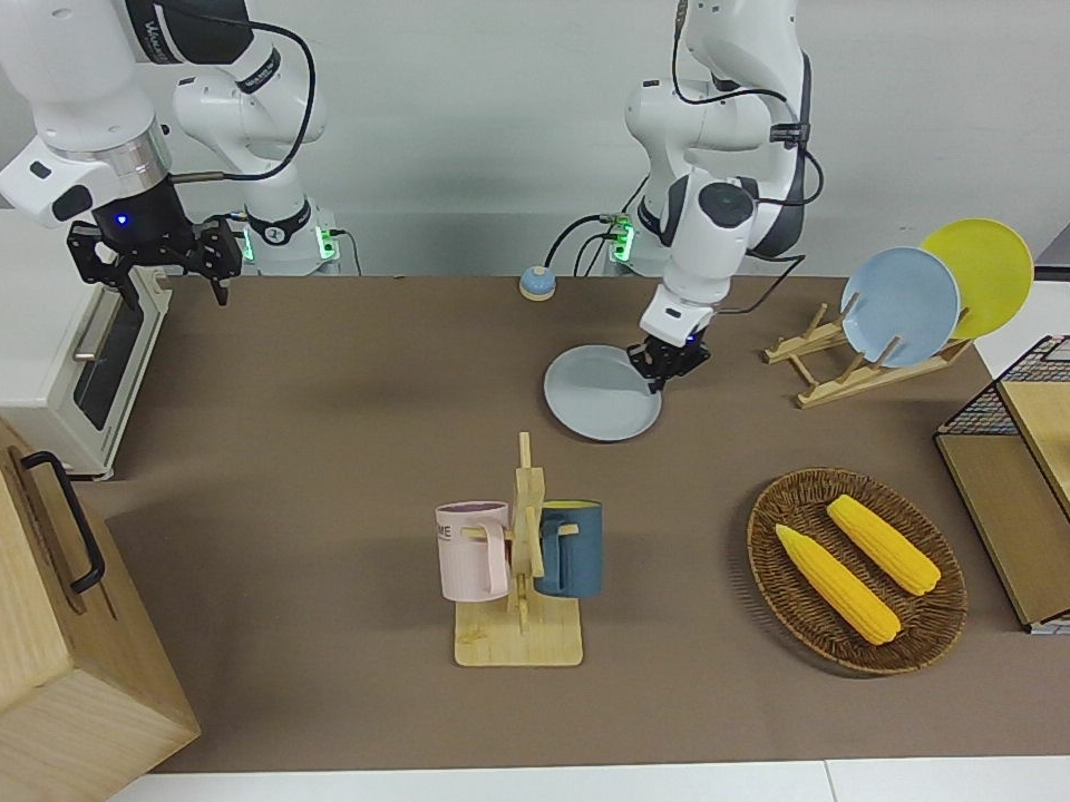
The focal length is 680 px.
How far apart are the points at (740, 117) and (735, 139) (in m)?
0.038
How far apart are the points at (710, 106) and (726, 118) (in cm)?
3.3
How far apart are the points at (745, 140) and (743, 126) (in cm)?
2.8
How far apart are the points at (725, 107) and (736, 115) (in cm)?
2.3
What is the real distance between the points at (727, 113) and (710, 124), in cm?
3.1
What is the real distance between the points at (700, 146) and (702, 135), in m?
0.028
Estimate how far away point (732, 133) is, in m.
1.153
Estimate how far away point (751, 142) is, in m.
1.168
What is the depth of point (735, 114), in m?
1.130
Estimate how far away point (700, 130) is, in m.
1.163
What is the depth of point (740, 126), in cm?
114.4
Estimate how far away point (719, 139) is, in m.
1.168
